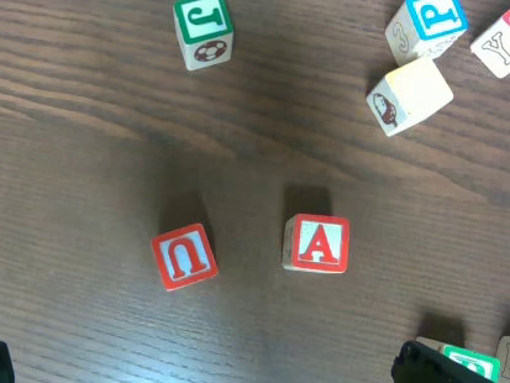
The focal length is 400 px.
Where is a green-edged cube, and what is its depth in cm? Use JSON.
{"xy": [480, 360], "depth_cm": 20.8}
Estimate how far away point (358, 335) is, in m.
0.240
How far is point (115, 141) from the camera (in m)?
0.258
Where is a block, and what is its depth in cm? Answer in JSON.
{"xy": [203, 24], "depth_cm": 23.6}
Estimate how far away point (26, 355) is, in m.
0.242
